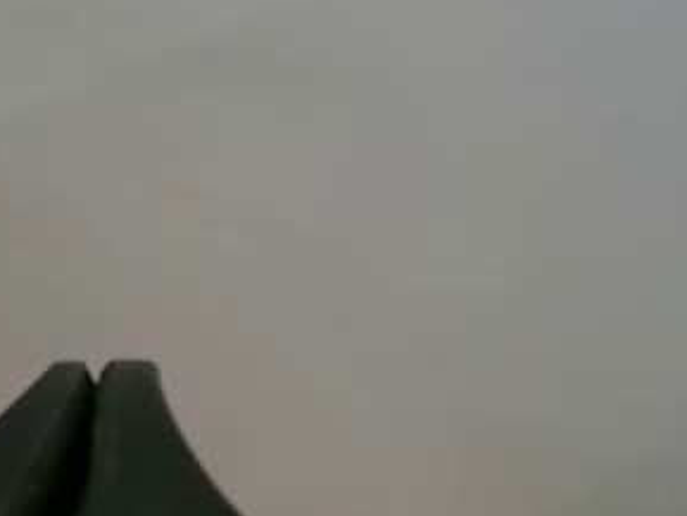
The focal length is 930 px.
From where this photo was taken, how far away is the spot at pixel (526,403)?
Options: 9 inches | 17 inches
17 inches
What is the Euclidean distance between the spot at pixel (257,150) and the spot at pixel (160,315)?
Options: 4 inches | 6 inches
4 inches
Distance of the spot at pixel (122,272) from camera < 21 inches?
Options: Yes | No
Yes
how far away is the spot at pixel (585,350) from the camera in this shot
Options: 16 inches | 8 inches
16 inches
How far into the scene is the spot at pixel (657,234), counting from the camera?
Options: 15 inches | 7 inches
15 inches
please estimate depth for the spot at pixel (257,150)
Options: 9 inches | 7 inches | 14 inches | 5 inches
14 inches
